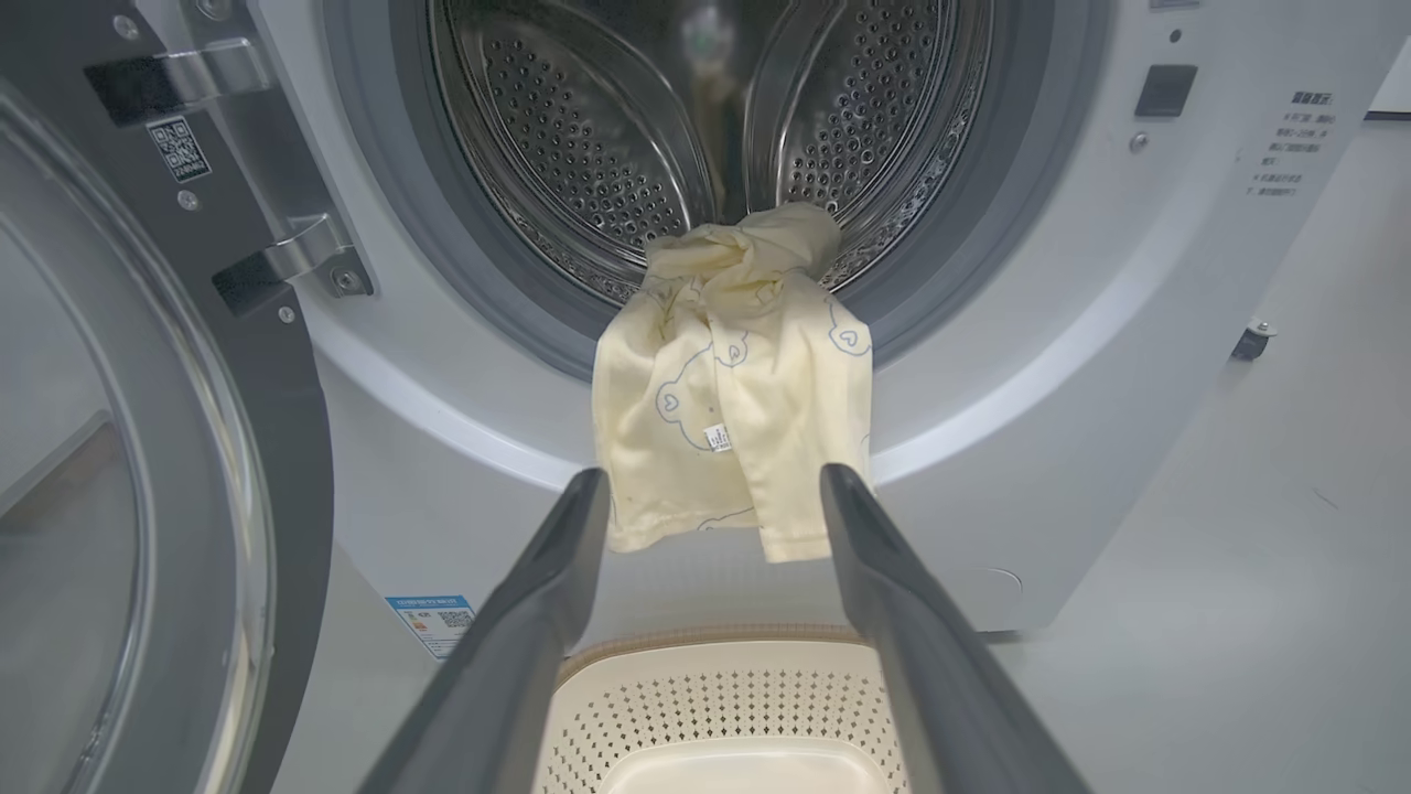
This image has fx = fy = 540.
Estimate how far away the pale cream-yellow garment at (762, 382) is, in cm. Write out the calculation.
Physical span: about 15.3 cm
Edge pixels: (592, 382), (872, 382)
Span in the image = 872 - 592 = 280 px
Distance = focal length * physical span / span in the image = 540 * 15.3 / 280 = 29.5 cm
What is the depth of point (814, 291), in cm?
29.7
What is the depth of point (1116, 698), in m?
0.502
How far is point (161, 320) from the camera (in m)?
0.165
